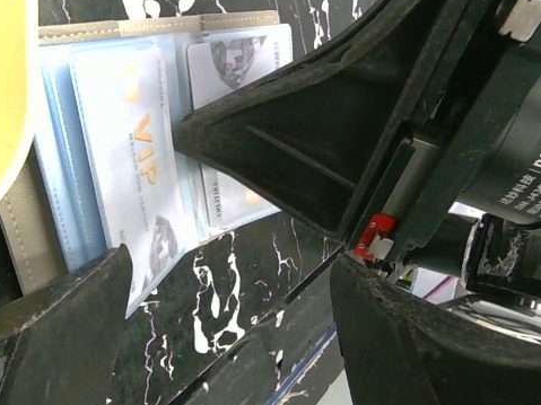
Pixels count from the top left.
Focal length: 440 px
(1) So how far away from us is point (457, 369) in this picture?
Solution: 2.6 in.
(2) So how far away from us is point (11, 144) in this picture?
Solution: 3.9 in.
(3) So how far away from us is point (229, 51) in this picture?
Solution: 7.7 in.
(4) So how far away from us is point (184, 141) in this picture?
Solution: 7.0 in.
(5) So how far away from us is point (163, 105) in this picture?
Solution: 6.6 in.
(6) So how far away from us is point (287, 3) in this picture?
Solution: 9.5 in.
